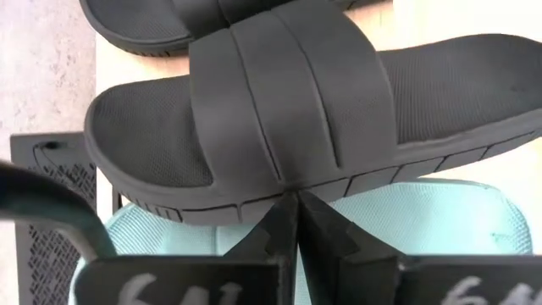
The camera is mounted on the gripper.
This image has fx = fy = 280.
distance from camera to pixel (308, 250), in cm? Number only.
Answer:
8.2
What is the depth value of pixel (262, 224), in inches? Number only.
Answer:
2.9
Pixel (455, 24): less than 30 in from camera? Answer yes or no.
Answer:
Yes
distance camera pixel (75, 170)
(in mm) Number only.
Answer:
562
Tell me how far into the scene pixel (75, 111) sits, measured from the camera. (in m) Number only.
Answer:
1.100
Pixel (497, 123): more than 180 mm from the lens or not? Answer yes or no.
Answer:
No
